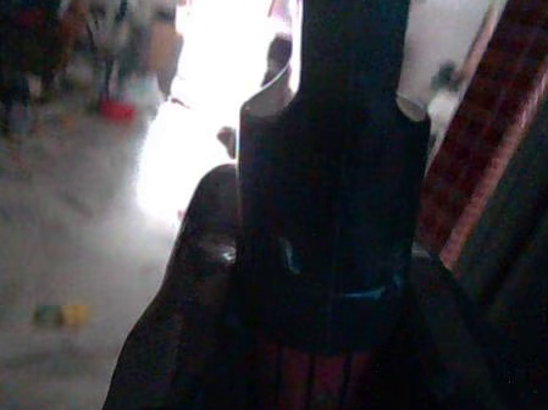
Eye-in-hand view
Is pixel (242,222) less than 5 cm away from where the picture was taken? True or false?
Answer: False
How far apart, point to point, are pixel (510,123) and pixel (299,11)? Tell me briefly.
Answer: As the crow flies, pixel (510,123) to pixel (299,11) is 89.3 cm.
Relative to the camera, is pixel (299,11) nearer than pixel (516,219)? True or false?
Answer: True
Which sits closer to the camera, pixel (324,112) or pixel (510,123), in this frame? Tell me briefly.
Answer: Between pixel (324,112) and pixel (510,123), the lens is nearest to pixel (324,112).
